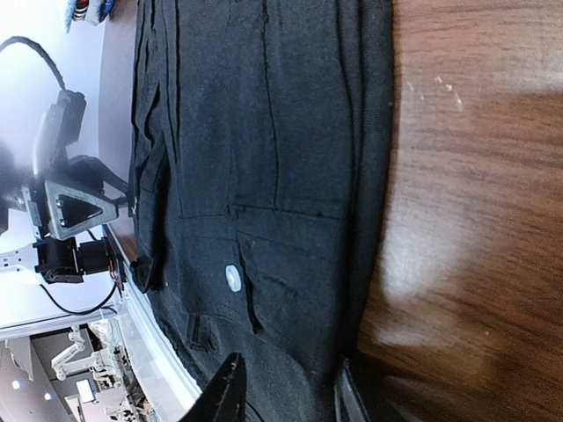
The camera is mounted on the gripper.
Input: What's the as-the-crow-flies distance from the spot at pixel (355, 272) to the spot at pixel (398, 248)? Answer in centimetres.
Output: 1.4 cm
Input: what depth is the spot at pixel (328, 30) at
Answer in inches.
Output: 2.8 in
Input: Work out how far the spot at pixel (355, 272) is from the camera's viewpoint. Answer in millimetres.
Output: 79 mm
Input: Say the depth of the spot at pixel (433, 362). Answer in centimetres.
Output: 6.7 cm
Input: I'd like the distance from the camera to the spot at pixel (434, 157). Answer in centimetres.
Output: 6.2 cm
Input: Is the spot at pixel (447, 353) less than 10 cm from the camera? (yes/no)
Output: Yes
